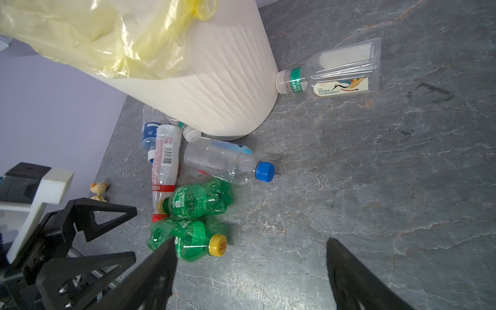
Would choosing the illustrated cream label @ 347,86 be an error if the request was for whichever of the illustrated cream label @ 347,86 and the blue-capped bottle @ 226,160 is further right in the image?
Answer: no
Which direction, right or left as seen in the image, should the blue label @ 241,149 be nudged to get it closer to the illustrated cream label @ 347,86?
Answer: right
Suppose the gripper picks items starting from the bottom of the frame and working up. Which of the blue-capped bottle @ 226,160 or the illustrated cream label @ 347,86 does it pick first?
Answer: the blue-capped bottle
